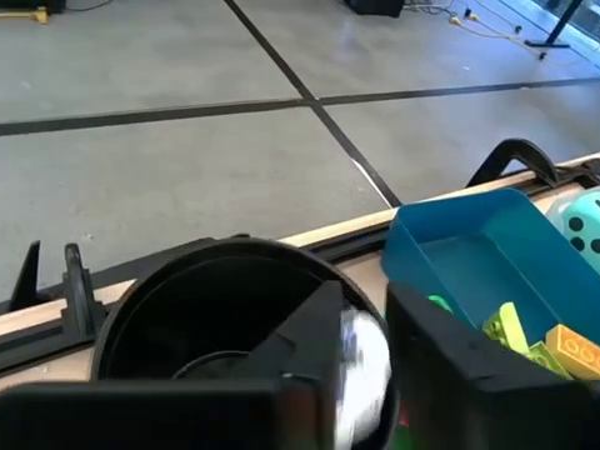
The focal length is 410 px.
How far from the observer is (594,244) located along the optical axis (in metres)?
0.421

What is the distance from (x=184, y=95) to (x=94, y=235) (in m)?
0.926

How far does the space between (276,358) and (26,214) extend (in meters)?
1.629

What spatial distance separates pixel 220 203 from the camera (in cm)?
161.4

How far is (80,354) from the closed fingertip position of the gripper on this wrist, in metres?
0.256

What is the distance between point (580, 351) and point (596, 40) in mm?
4880

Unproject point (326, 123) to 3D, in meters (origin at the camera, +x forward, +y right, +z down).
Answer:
(2.140, 0.146, -0.538)

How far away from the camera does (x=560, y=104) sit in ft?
10.017

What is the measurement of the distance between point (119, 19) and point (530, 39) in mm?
3693

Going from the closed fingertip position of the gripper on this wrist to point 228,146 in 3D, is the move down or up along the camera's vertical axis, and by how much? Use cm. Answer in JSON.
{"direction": "up", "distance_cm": 36.9}

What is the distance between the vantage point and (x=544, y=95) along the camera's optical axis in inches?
121.51

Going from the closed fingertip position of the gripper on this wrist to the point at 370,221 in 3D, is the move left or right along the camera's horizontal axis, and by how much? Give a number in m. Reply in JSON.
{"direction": "right", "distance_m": 0.057}

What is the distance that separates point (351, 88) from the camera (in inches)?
97.09

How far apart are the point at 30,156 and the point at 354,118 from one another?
1.501m

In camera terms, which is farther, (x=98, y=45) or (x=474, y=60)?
(x=474, y=60)

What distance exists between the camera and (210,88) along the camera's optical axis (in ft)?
6.973

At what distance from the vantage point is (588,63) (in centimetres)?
389.4

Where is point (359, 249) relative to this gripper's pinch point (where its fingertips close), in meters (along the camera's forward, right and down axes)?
(0.294, 0.041, 0.004)

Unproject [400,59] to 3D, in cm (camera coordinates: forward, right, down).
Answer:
(291.3, 73.9, -121.1)

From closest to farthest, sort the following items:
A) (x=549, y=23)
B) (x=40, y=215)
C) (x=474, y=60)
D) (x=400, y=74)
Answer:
(x=40, y=215) → (x=400, y=74) → (x=474, y=60) → (x=549, y=23)

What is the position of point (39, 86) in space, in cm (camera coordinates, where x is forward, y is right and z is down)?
(185.4, -113.6, -60.5)

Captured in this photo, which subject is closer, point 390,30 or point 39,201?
point 39,201

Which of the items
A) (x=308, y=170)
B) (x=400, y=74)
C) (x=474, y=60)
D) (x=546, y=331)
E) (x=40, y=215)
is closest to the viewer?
(x=546, y=331)

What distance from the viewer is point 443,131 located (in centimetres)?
236.0

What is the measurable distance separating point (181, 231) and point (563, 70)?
3.861m

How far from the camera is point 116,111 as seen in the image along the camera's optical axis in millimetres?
1854

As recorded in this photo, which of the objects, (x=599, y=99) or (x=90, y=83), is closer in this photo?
(x=90, y=83)
